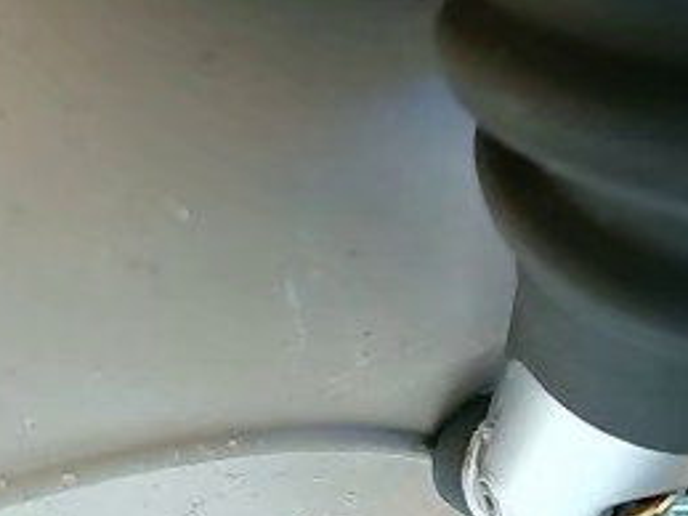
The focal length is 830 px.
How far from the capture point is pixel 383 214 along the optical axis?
105 millimetres

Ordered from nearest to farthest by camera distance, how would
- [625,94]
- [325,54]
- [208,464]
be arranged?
[625,94], [325,54], [208,464]

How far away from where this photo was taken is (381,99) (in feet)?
0.325

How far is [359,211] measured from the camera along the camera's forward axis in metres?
0.101

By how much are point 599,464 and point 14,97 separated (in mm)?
85

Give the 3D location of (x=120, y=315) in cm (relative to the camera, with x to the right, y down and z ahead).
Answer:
(-2.4, 0.6, 9.0)

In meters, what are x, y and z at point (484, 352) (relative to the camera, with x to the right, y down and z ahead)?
(0.020, 0.014, 0.120)

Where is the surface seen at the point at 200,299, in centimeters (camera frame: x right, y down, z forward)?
(-1.6, 0.5, 9.3)

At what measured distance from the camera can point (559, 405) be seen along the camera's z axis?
0.106 m

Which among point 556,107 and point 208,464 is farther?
point 208,464

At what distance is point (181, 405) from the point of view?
0.355 ft

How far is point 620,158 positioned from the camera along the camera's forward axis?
0.067 meters

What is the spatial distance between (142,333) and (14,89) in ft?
0.093

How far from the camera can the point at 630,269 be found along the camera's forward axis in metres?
0.081

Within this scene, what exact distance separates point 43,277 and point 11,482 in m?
0.028

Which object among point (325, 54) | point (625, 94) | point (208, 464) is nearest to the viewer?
point (625, 94)

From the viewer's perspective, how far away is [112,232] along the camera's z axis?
0.086 meters

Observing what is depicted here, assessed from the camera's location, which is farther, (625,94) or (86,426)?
(86,426)

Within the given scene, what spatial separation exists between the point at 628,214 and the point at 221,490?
0.276 ft

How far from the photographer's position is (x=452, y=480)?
135 mm

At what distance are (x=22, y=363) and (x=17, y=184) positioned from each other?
0.020 metres

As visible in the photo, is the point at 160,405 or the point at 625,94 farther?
the point at 160,405

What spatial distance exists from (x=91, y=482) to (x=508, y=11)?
8.0 cm
